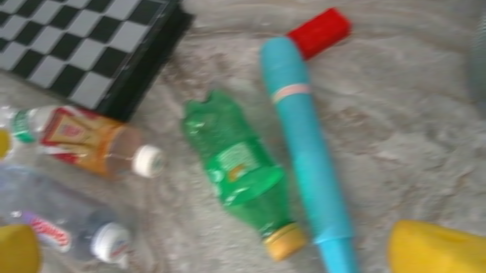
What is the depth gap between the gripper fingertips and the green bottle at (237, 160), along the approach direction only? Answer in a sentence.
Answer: Projected onto the approach axis, the distance from the fingertips to the green bottle at (237, 160) comes to 6.9 inches.
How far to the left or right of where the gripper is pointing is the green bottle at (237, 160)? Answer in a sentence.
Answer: The lateral shift required before the jaws line up with the green bottle at (237, 160) is 0.8 inches right.
